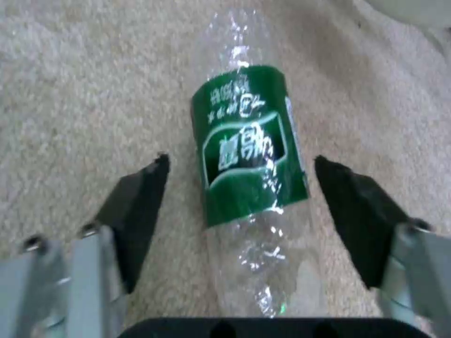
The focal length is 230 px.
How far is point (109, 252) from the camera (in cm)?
7.1
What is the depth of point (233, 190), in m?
0.11
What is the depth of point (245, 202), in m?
0.11
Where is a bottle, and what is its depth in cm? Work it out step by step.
Pixel: (256, 140)
Edges: (200, 172), (300, 159)
Span in the image = √((300 - 200)² + (172 - 159)²) = 101 px
Real span ≈ 5.3 cm
Distance = focal length × real span / span in the image = 230 × 5.3 / 101 = 12.1 cm
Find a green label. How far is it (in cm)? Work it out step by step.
Pixel: (252, 172)
Edges: (198, 153), (293, 133)
Span in the image = √((293 - 198)² + (153 - 133)²) = 97 px
Real span ≈ 5.1 cm
Distance = focal length × real span / span in the image = 230 × 5.1 / 97 = 12.1 cm
